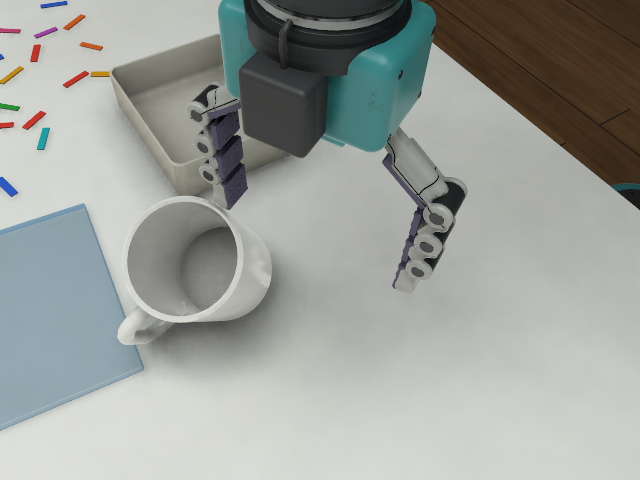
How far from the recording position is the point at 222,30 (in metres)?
0.25

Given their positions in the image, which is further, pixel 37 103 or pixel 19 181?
pixel 37 103

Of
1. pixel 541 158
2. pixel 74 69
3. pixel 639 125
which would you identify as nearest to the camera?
pixel 541 158

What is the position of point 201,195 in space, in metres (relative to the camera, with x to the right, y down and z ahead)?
(-0.111, -0.042, 0.553)

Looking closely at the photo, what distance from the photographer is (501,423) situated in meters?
0.43

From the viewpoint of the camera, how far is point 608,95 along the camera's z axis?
1.80 meters

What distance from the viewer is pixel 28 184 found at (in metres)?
0.55

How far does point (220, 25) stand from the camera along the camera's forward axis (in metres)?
0.25

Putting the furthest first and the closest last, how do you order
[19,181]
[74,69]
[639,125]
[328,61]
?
[639,125]
[74,69]
[19,181]
[328,61]

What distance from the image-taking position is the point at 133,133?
0.60 meters

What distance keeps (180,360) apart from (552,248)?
33.6cm

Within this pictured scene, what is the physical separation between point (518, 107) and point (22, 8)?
4.612ft

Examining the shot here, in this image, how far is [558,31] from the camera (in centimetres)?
199.6

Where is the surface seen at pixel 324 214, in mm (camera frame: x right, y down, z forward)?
(4, -23, 545)

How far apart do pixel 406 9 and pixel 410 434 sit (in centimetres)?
29.8

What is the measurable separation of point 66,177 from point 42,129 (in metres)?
0.07

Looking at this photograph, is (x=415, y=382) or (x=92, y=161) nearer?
(x=415, y=382)

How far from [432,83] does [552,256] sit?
250 mm

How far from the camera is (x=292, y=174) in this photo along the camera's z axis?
1.881 feet

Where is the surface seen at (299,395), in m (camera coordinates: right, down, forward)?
(-0.015, 0.115, 0.439)

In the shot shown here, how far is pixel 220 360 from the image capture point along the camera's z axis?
0.45 m

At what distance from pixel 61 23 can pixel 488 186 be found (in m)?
0.53

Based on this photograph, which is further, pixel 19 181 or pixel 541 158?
pixel 541 158
